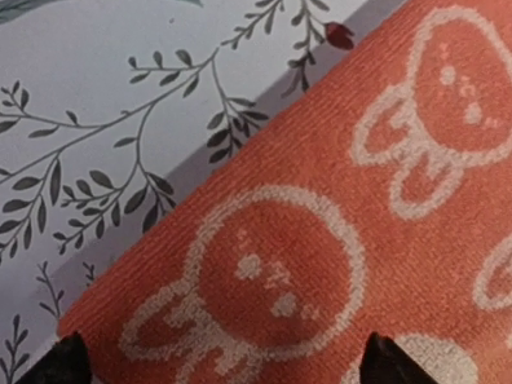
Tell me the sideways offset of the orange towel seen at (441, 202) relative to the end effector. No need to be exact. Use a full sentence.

The side-to-side move that centers the gripper on the orange towel seen at (441, 202) is 6 centimetres to the right.

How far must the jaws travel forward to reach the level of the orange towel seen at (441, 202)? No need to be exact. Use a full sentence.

The along-axis distance from the fingertips to the orange towel seen at (441, 202) works out to 3 centimetres.

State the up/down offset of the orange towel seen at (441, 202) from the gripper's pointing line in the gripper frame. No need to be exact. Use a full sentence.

Measured in the wrist cam image, the orange towel seen at (441, 202)'s vertical distance from the end effector's aim line is 2 centimetres up.

